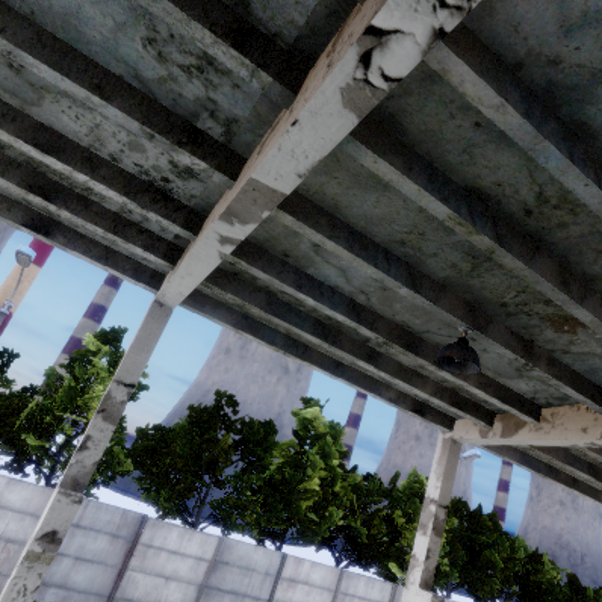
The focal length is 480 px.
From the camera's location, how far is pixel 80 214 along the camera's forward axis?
246 inches

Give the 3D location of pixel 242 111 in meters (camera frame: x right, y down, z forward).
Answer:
(-0.46, -1.59, 4.27)

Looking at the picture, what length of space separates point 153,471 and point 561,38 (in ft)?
76.2

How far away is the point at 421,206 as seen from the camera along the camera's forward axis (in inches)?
177

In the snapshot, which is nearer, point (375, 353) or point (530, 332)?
point (530, 332)

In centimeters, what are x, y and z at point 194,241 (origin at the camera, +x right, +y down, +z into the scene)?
(-119, -67, 583)

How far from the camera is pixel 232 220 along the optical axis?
14.8 ft

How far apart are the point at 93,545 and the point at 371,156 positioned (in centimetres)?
1881

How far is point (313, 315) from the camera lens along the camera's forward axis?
23.7 feet

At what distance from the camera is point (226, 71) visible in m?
3.98

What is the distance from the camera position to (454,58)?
9.59ft

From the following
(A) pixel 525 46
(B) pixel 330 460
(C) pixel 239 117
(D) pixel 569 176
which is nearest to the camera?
(A) pixel 525 46

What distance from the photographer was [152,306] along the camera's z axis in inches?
290

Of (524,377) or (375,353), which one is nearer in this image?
(524,377)

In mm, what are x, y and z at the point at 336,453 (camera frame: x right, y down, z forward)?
(1932, 7891, 24574)

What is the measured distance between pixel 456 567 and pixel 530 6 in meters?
31.2

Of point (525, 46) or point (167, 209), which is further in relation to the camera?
point (167, 209)

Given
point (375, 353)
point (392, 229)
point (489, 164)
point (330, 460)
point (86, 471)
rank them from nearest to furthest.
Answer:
point (489, 164) < point (392, 229) < point (86, 471) < point (375, 353) < point (330, 460)

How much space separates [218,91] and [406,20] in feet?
7.42

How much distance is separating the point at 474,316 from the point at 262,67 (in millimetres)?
3619

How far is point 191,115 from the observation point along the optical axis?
4519 mm

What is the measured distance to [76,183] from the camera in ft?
20.1

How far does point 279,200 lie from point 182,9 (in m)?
1.37
